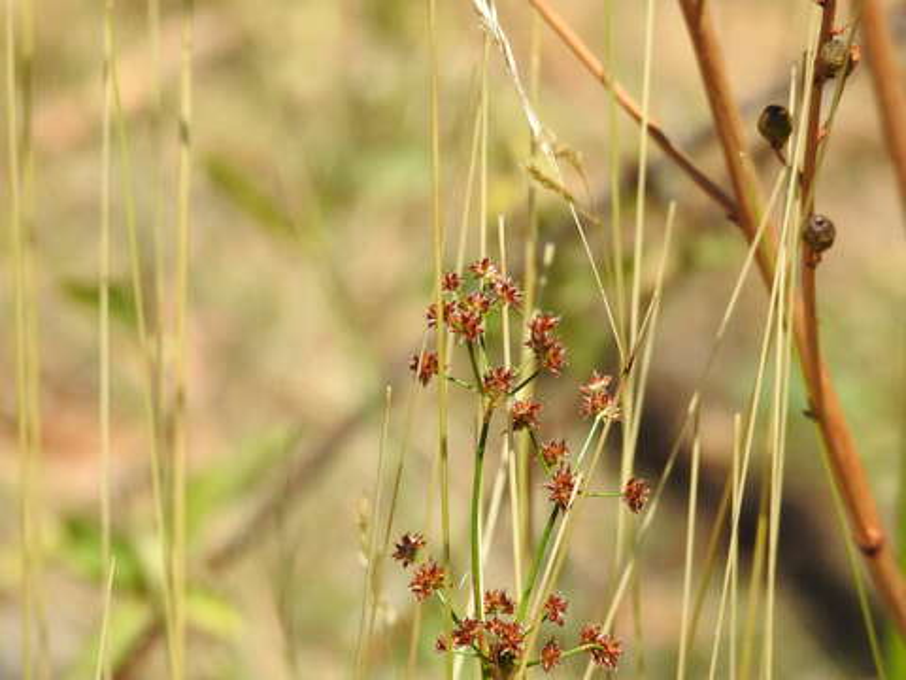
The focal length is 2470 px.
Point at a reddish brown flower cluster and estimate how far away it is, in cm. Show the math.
Pixel: (487, 639)
Edges: (440, 637), (523, 643)
Size in pixels = sqrt((523 - 440)**2 + (643 - 637)**2) = 83 px
Actual size ~ 1.7 cm
Depth = focal length * actual size / size in pixels = 2470 * 1.7 / 83 = 50.6 cm
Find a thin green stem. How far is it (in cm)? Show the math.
Pixel: (478, 512)
Edges: (476, 616), (487, 408)
Size in pixels = sqrt((487 - 476)**2 + (616 - 408)**2) = 208 px
Actual size ~ 4.2 cm
Depth = focal length * actual size / size in pixels = 2470 * 4.2 / 208 = 49.9 cm
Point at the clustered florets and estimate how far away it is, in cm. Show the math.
Pixel: (501, 620)
Edges: (393, 556), (614, 667)
Size in pixels = sqrt((614 - 393)**2 + (667 - 556)**2) = 247 px
Actual size ~ 5.1 cm
Depth = focal length * actual size / size in pixels = 2470 * 5.1 / 247 = 51.0 cm
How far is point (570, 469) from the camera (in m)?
0.510
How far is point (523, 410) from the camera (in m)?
0.506
